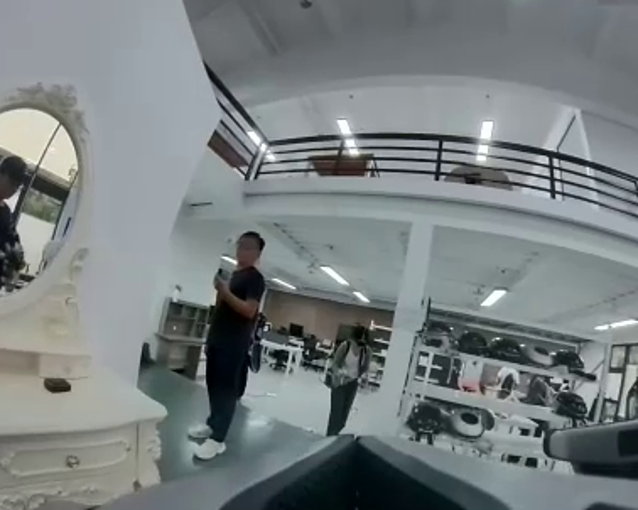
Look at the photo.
Q1. how about point column 127, row 360, is it farther than 1.2 feet from the camera
A1. Yes

Q2. how about point column 589, row 375, is it farther than 3 feet from the camera
A2. Yes

Q3. how about point column 410, row 281, is it farther than 10 feet from the camera
A3. No

Q4. how about point column 373, row 222, is it farther than 4.5 feet from the camera
A4. Yes

Q5. how about point column 338, row 255, is it farther than 30 feet from the camera
A5. No

Q6. how about point column 134, row 390, is it farther than 1.4 feet from the camera
A6. Yes

